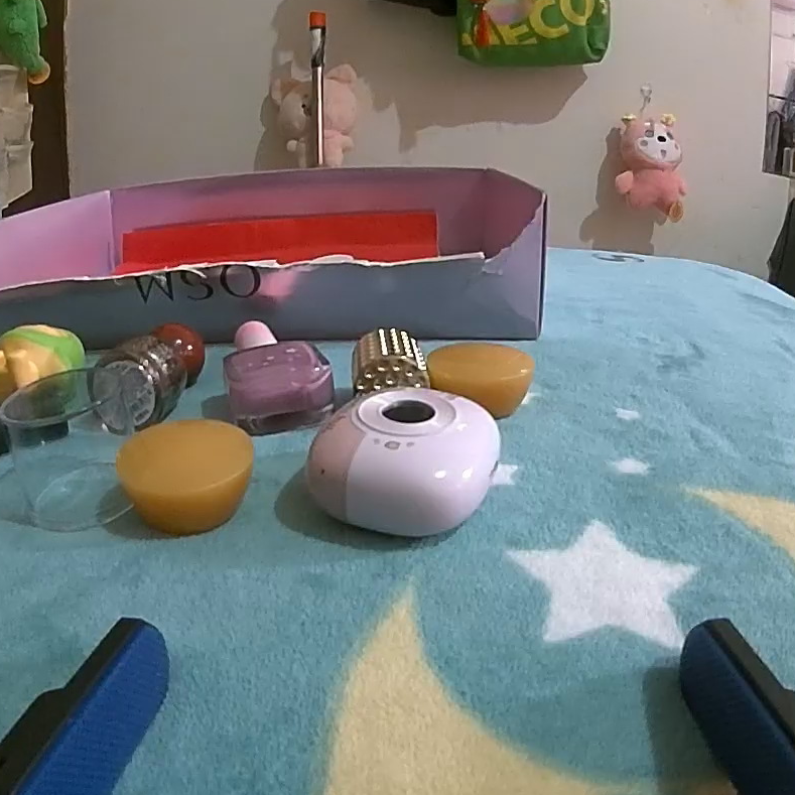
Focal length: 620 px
if the fingers only open to 2 inches, is the purple nail polish bottle narrow enough for them?
[A] Yes
[B] No
Answer:
[A] Yes
In terms of the image's left and right, which way does the amber puck go to reach the gold studded cylinder?
[A] right
[B] left
Answer:
[A] right
To get to the pale pink round gadget, must the purple nail polish bottle move right or left in the picture?
[A] left
[B] right
Answer:
[B] right
Is the 2.3 inches finger gap too small to fit the pale pink round gadget?
[A] Yes
[B] No
Answer:
[B] No
